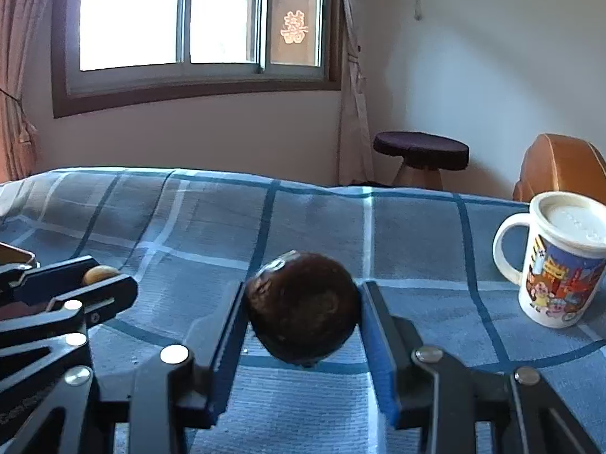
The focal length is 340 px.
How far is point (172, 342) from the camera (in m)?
0.22
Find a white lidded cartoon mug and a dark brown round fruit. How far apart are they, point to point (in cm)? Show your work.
White lidded cartoon mug: pixel (563, 260), depth ~ 19.8 cm
Dark brown round fruit: pixel (303, 316), depth ~ 10.6 cm
Gap across the image ~ 20.3 cm
Depth gap = 19.8 - 10.6 = 9.2 cm
Straight-line distance = sqrt(gap across the image**2 + depth gap**2) = sqrt(20.3**2 + 9.2**2) = 22.3 cm
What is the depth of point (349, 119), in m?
2.39
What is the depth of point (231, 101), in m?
1.60
